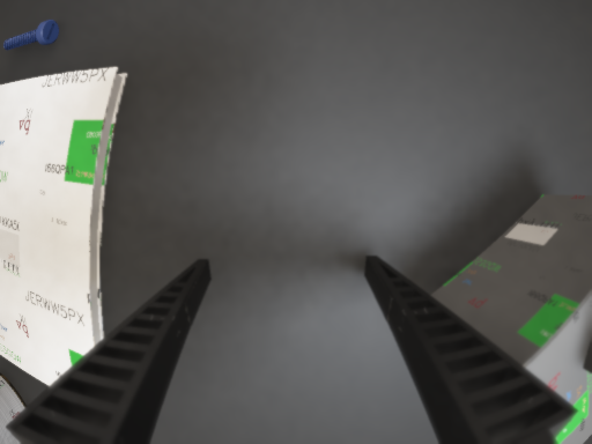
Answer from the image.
Input: Need depth of the spot at pixel (316, 216) from the camera. Answer in m.
Output: In this image, the depth of the spot at pixel (316, 216) is roughly 0.115m.
Input: The box @ (538, 300) — depth? Answer in m.
Output: In this image, the depth of the box @ (538, 300) is roughly 0.068m.
Input: I'd like the distance from the camera to the book @ (53, 215). Answer in m.
Output: The photo places the book @ (53, 215) at a depth of 0.106m.
Input: dist the box @ (538, 300) to the bolt @ (43, 35)? Answer in m.
Output: From the box @ (538, 300) to the bolt @ (43, 35) it is 0.252m.
Input: I need to know if the spot at pixel (143, 141) is closer than 0.2m to the camera.
Output: Yes
Input: How much distance lies between the book @ (53, 215) and the spot at pixel (550, 160), point to point? Answer in m.
Output: The distance from the book @ (53, 215) to the spot at pixel (550, 160) is 0.252m.
Input: Give the depth of the bolt @ (43, 35) relative to the camera. Answer in m.
Output: The depth at the bolt @ (43, 35) is 0.095m.
Input: If you measured straight from the spot at pixel (545, 94) to the spot at pixel (182, 232) with a ruler, what would you get? Answer in m.
Output: Straight-line distance, the spot at pixel (545, 94) to the spot at pixel (182, 232): 0.198m.
